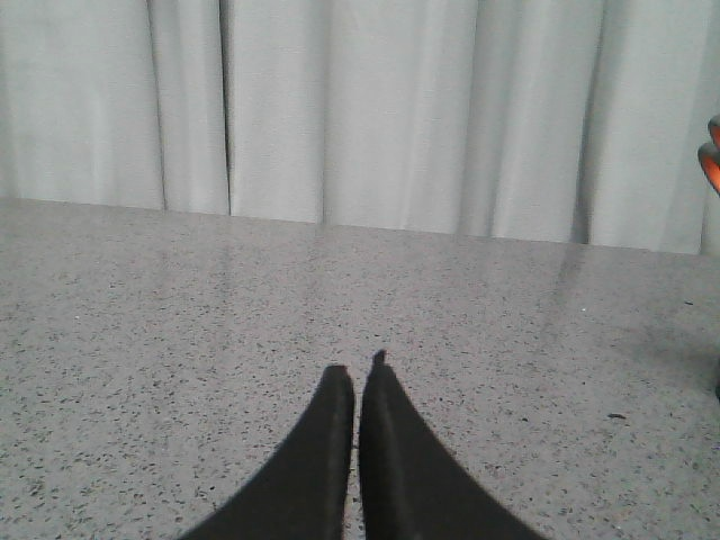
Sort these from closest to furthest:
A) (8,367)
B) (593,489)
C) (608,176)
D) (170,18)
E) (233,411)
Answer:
(593,489) < (233,411) < (8,367) < (170,18) < (608,176)

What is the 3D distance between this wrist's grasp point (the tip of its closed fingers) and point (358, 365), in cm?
22.9

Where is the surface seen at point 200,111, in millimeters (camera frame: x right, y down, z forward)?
(-163, -138, 567)

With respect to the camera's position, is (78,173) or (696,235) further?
(696,235)

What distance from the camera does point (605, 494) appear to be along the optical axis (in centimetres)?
25.4

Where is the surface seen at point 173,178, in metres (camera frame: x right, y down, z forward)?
(-0.202, -0.075, 0.602)

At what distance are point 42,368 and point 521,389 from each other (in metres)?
0.28

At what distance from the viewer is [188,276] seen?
0.46 m

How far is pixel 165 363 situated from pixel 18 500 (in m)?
0.11

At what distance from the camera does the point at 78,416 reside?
27.4cm

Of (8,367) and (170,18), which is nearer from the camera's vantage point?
(8,367)

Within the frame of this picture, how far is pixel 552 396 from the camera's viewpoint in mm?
328

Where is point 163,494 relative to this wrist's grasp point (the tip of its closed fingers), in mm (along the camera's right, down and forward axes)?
(-81, 69, 114)

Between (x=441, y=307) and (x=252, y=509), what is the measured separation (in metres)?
0.38

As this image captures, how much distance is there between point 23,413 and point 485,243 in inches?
18.30

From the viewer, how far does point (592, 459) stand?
277 millimetres

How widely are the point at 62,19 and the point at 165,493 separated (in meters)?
0.49

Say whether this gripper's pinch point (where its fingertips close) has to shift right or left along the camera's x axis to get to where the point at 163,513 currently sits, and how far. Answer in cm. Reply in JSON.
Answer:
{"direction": "left", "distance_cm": 7.8}

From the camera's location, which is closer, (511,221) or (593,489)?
(593,489)

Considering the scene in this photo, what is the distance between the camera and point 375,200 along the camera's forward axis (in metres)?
0.63

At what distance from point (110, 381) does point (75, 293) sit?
5.24 inches

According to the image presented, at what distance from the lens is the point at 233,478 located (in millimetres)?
242

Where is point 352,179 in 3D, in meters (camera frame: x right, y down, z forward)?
(-0.009, -0.078, 0.632)

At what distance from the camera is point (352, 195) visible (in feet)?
2.09

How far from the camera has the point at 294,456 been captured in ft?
0.26

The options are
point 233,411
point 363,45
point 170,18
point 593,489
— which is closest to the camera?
point 593,489

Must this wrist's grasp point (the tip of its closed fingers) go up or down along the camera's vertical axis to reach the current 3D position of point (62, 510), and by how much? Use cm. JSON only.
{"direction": "down", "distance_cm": 7.0}
